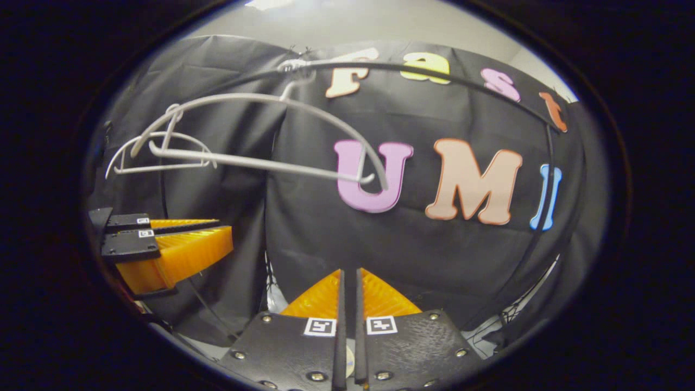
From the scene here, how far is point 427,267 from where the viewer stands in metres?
0.593

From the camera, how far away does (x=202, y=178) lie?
522 millimetres

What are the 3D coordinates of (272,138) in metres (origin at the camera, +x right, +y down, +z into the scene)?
(-0.374, -0.342, 0.745)

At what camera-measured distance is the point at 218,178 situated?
565 millimetres

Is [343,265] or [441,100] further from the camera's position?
[343,265]

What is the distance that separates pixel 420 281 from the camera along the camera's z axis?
0.603 metres

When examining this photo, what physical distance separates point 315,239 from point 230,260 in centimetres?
46.7

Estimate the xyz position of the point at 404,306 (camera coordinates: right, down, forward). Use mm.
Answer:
(32, 71, 79)

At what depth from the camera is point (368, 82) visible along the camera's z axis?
57.9 cm

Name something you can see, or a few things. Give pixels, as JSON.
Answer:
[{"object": "rail", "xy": [434, 73]}]

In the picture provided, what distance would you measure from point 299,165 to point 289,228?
1.140 ft

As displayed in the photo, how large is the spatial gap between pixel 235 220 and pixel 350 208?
0.546 metres

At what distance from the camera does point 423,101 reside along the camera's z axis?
1.667 ft

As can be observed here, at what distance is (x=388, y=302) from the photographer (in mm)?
87

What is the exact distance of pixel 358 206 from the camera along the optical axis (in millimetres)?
691

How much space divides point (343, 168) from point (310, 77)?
1.627ft

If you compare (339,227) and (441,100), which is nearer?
(441,100)

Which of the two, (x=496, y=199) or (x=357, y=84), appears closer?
(x=496, y=199)
